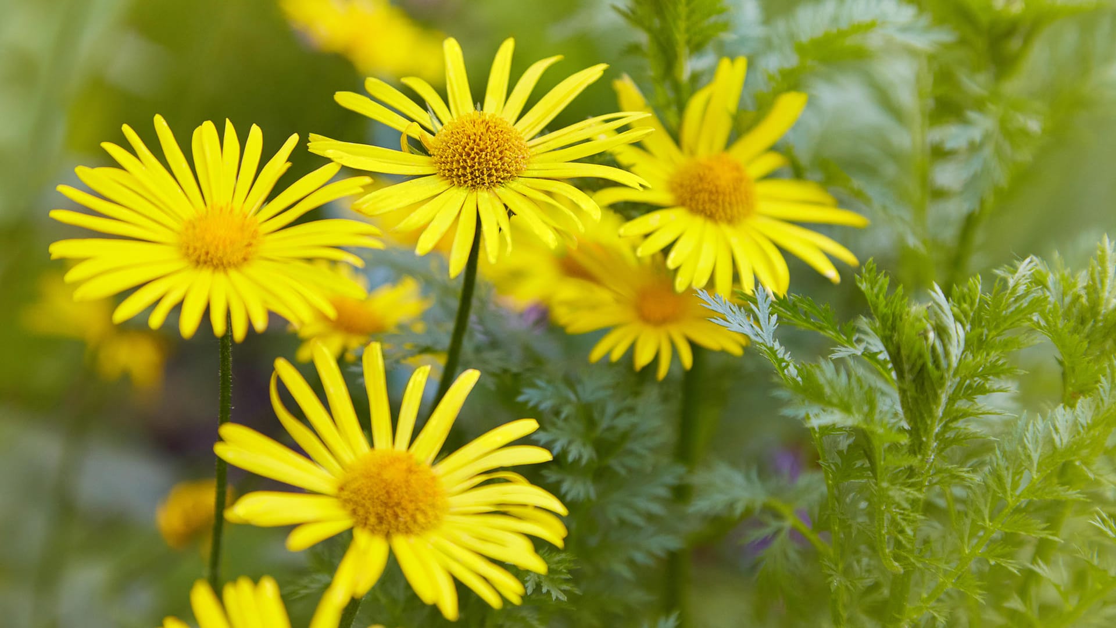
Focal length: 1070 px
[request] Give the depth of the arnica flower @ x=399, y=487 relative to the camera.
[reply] 143 millimeters
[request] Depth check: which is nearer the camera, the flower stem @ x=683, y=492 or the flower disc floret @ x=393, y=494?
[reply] The flower disc floret
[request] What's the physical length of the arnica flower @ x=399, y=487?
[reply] 47 millimeters
